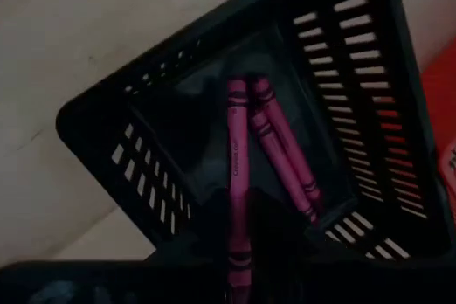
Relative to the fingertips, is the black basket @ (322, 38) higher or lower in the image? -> higher
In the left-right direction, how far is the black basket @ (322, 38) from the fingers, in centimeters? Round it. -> right 4
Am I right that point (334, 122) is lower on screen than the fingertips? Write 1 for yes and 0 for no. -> 0
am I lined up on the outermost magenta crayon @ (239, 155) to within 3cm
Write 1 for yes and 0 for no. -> 1
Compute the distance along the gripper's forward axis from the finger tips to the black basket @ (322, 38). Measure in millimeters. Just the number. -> 37
